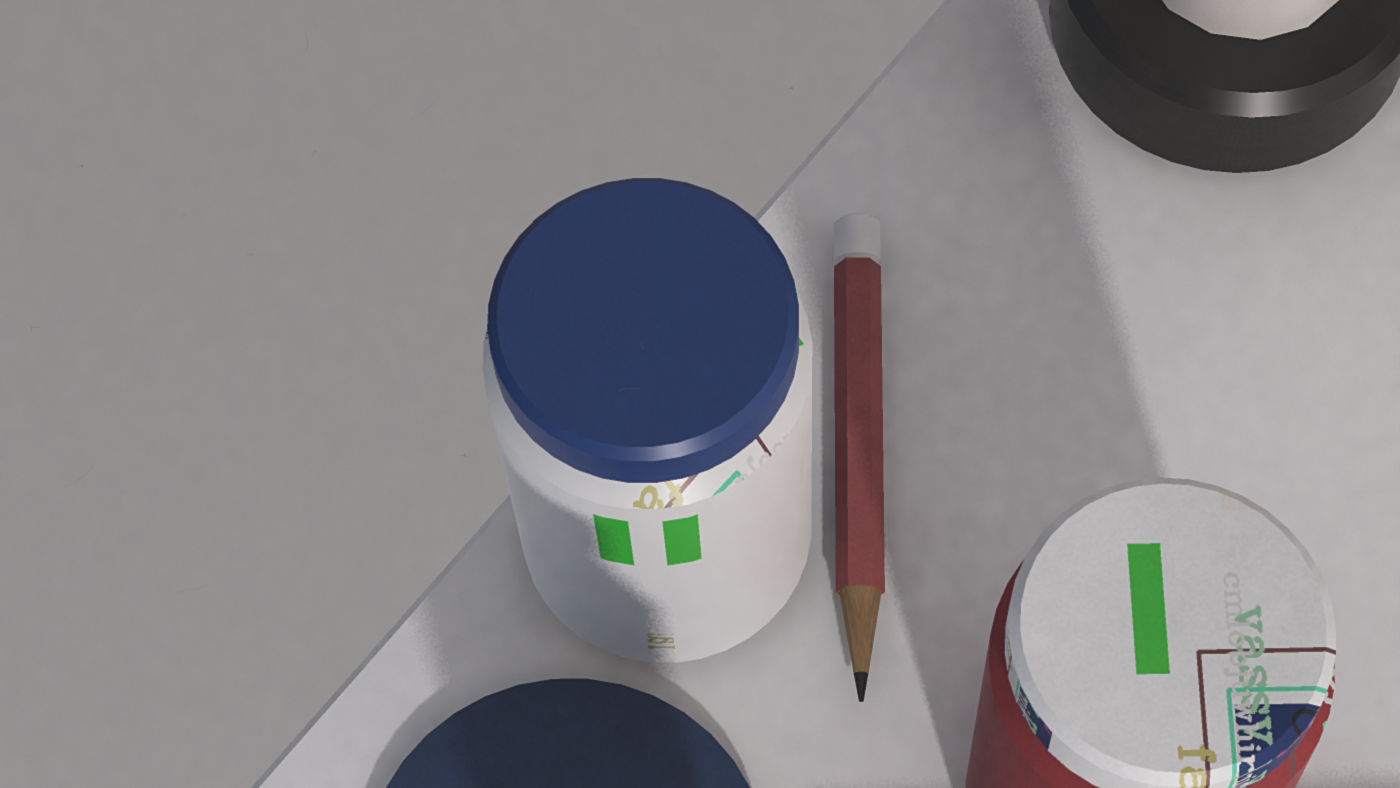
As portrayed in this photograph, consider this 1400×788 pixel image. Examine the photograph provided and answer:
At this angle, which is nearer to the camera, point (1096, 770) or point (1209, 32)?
point (1096, 770)

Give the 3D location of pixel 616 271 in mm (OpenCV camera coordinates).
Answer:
(-16, -23, 590)

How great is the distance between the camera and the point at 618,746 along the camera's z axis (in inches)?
26.43

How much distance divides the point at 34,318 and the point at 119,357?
0.054 meters

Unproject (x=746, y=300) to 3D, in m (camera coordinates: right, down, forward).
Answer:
(0.009, -0.018, 0.587)

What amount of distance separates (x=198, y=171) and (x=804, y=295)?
1.064m

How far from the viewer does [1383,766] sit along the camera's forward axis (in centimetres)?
66.9

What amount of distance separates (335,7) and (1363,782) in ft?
3.927

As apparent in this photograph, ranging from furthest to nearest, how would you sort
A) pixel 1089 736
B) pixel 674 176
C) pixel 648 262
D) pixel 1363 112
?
1. pixel 674 176
2. pixel 1363 112
3. pixel 648 262
4. pixel 1089 736

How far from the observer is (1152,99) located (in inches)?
27.68

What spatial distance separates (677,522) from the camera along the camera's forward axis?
1.968 ft

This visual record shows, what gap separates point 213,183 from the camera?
1.728 meters

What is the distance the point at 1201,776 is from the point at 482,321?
116.8 cm

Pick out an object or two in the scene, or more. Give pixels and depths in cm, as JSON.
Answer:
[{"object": "jar", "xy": [654, 416], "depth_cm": 57.8}]

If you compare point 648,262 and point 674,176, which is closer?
point 648,262

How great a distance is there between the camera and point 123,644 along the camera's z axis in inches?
63.87

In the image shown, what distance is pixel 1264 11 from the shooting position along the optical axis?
689 millimetres

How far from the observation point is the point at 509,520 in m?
0.697
